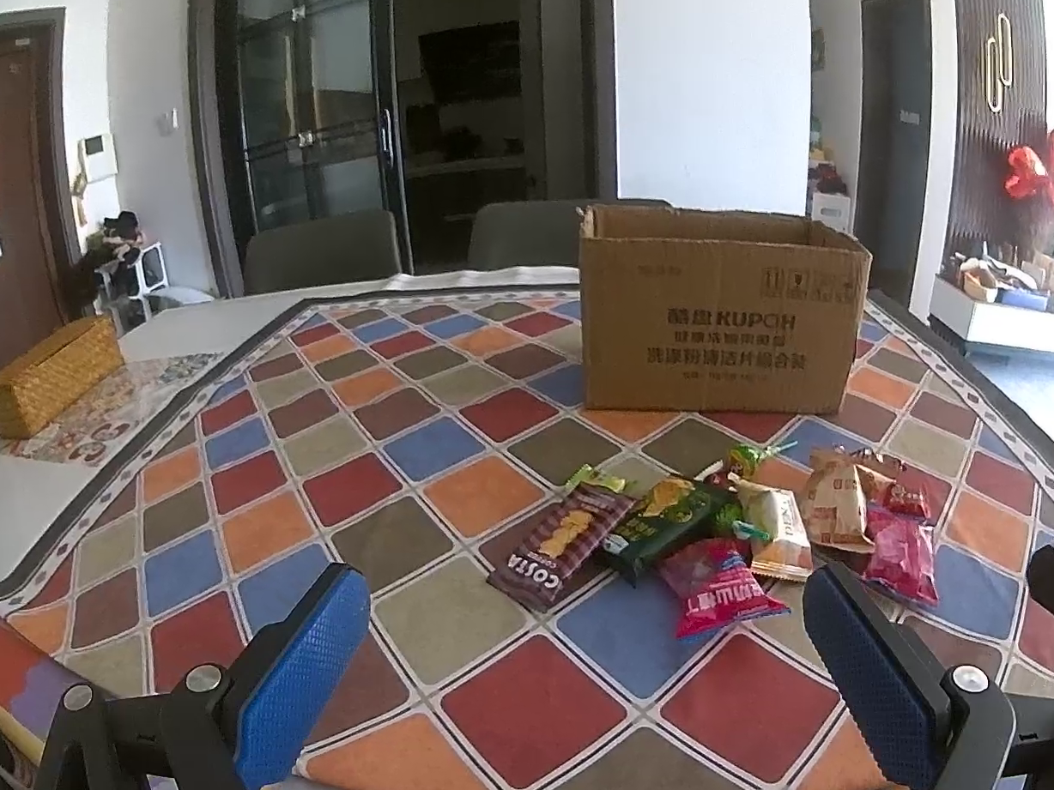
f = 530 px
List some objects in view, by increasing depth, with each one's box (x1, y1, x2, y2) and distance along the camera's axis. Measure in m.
- red snack packet: [659, 540, 790, 639], 0.245 m
- red snack packet: [863, 505, 938, 605], 0.264 m
- beige snack packet: [732, 479, 813, 582], 0.271 m
- brown snack packet: [804, 449, 875, 553], 0.293 m
- dark green snack packet: [601, 478, 734, 584], 0.301 m
- red snack packet: [883, 480, 930, 522], 0.315 m
- brown cardboard box: [580, 206, 871, 414], 0.392 m
- gray chair: [468, 199, 670, 270], 0.880 m
- gray chair: [245, 209, 402, 294], 0.959 m

